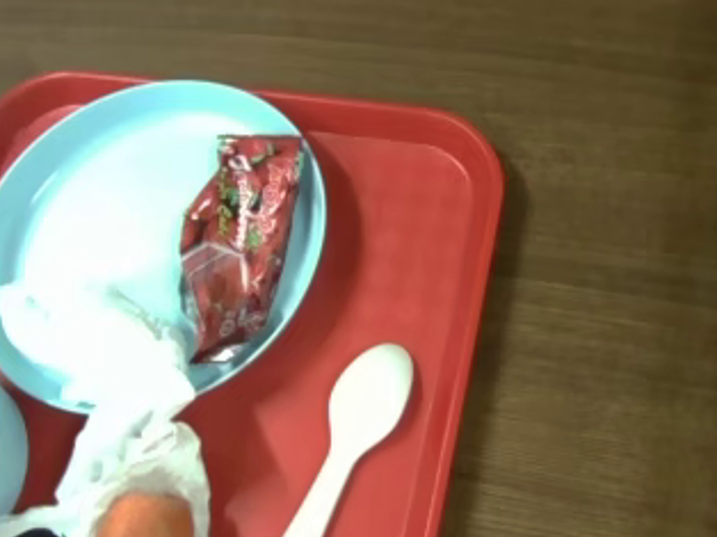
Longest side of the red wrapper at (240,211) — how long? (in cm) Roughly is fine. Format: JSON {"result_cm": 12}
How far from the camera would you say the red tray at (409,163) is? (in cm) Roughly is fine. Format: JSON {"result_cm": 38}
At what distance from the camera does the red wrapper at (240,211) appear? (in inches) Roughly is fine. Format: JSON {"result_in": 14}
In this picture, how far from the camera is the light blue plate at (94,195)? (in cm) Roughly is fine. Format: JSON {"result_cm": 40}
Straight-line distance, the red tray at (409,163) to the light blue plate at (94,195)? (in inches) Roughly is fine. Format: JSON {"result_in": 7}
